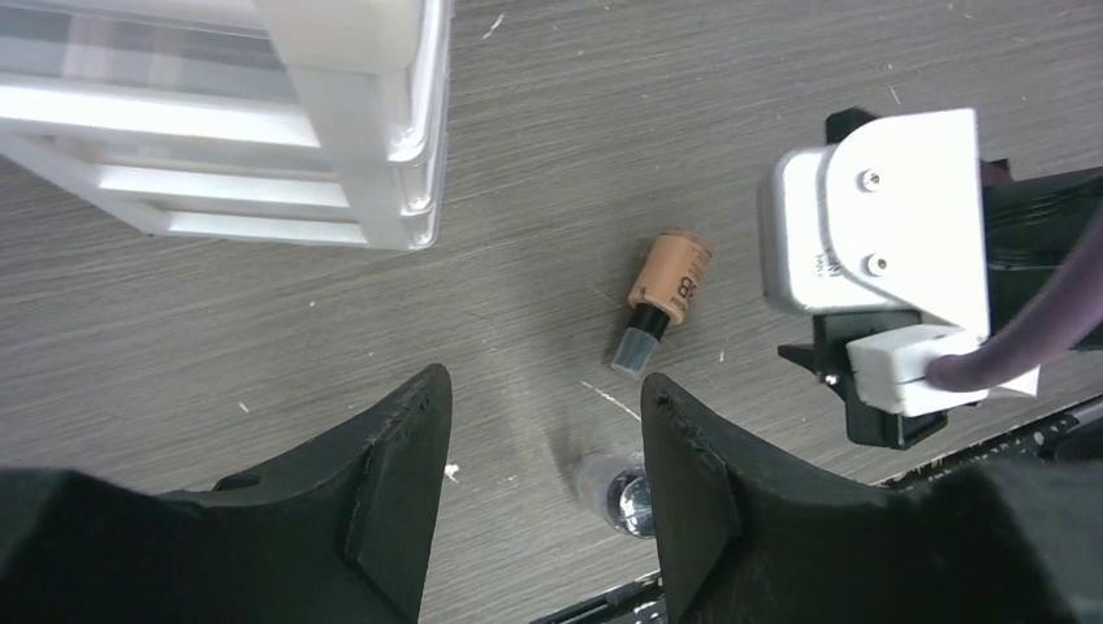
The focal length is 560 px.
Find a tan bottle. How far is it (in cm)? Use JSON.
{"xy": [679, 256], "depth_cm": 34.2}
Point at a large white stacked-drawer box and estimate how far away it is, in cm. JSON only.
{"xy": [236, 117], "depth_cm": 19.6}
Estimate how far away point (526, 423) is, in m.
0.346
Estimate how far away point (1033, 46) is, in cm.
46.7
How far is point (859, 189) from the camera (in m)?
0.129
